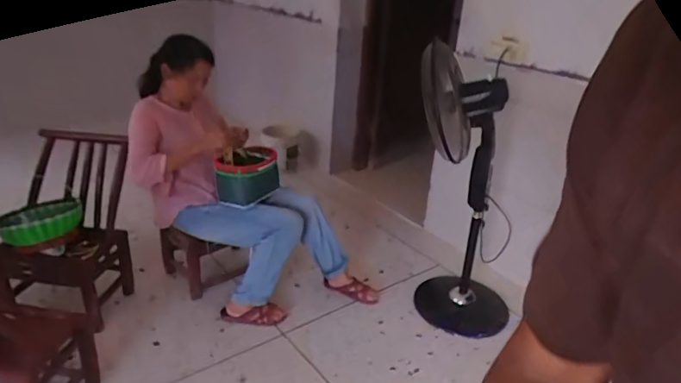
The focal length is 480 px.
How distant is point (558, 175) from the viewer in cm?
187.7

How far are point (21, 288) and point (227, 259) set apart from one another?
0.823m

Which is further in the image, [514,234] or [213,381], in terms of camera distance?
[514,234]

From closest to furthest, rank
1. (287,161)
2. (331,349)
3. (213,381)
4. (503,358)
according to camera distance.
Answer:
(503,358) < (213,381) < (331,349) < (287,161)

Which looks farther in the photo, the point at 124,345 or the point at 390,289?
the point at 390,289

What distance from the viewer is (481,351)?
5.984 ft

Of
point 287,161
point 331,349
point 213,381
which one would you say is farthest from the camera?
point 287,161

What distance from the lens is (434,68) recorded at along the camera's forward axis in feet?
5.261

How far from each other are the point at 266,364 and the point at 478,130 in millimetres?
1113

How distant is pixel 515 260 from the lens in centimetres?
190.9

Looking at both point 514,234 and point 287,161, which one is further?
point 287,161

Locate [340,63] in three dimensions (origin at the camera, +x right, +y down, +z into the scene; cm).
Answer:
(0.2, -73.1, 276.5)

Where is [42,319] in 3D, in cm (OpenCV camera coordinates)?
(-92.2, 39.6, 150.0)

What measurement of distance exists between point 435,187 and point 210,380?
1346 millimetres

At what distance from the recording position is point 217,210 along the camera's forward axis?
1.799m

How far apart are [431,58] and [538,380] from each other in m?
1.365

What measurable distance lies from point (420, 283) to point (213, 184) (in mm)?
980

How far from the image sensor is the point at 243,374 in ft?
5.351

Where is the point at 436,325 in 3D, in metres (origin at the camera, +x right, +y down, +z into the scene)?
(0.374, 0.522, 1.886)

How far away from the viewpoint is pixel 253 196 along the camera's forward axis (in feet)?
5.830

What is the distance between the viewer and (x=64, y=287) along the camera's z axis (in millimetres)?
1822

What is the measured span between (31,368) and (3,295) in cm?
65.1

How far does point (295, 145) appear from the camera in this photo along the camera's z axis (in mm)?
2868
